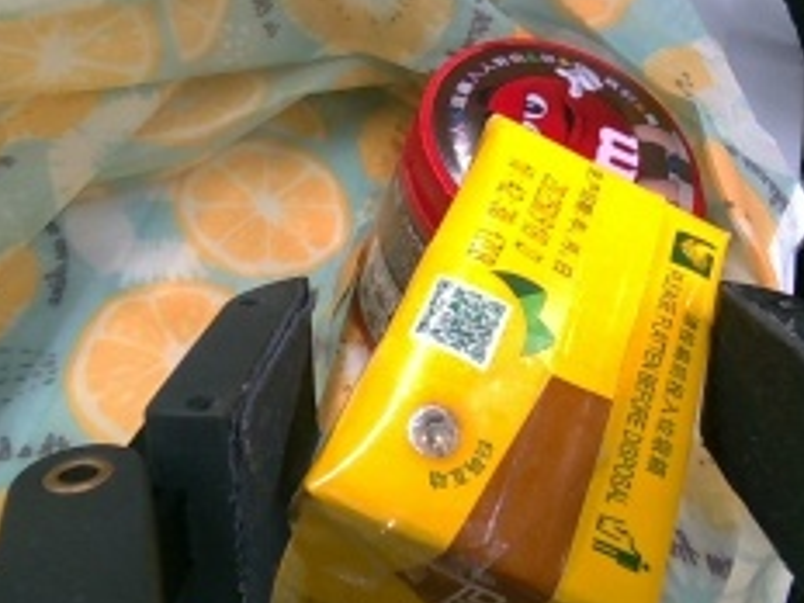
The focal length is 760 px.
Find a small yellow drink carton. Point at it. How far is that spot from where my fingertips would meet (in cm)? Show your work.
Where the fingertips would meet: at (503, 339), depth: about 11.2 cm
Small yellow drink carton: at (476, 563), depth: about 7.6 cm
Forward = object depth - fingertip depth = 7.6 - 11.2 = -3.6 cm
Right of the fingertips: about -0.6 cm
Down from the fingertips: about 2.2 cm
Straight-line distance = sqrt(forward^2 + right^2 + down^2) = sqrt((-3.6)^2 + (-0.6)^2 + 2.2^2) = 4.3 cm
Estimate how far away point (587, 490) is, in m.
0.073
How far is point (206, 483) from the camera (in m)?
0.072
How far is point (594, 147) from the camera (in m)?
0.161
